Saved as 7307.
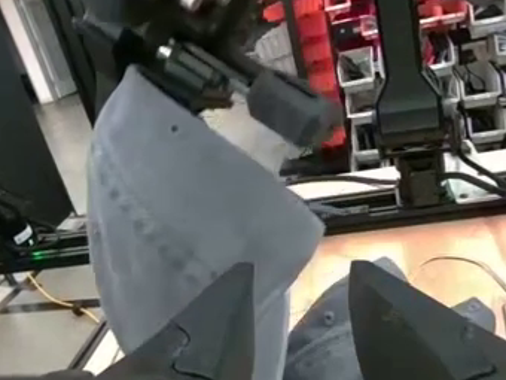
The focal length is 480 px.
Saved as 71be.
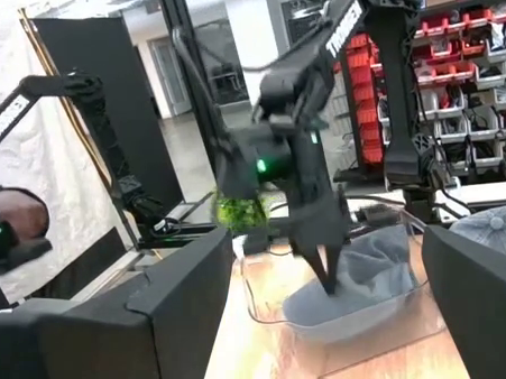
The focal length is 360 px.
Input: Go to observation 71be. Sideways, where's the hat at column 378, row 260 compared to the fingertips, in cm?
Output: right 10.4 cm
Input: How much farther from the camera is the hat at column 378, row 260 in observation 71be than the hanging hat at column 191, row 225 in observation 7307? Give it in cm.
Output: 27.9 cm
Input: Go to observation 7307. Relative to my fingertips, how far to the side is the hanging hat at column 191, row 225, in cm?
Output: left 3.6 cm
